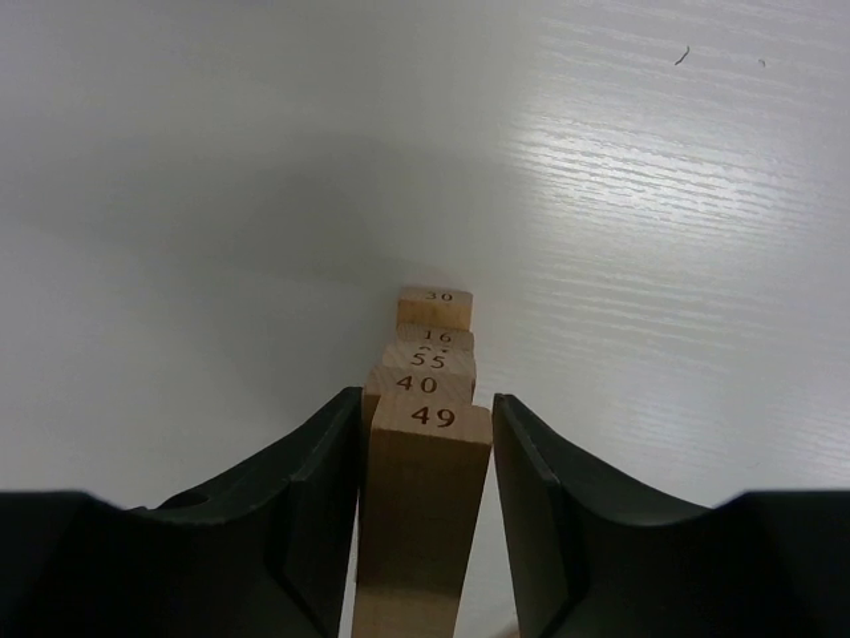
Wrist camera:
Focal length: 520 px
Q: Compared to the light-tan rectangular wood block @ <426, 306>, is the tan wood block @ <429, 444> down or up on screen?
A: Down
Q: If the tan wood block @ <429, 444> is the reference, is the light-tan rectangular wood block @ <426, 306> farther from the camera or closer?
A: Farther
